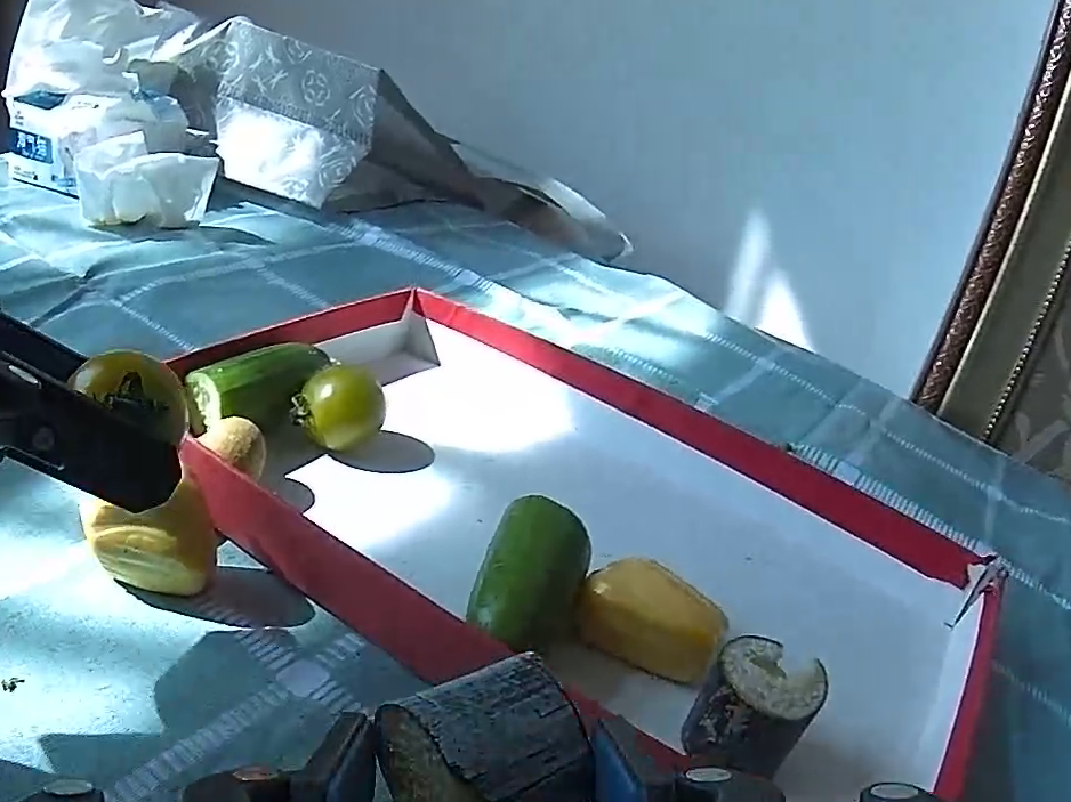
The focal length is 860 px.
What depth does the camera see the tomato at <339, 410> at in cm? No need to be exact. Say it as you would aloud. thirty-three centimetres
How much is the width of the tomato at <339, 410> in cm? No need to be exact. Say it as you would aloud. three centimetres
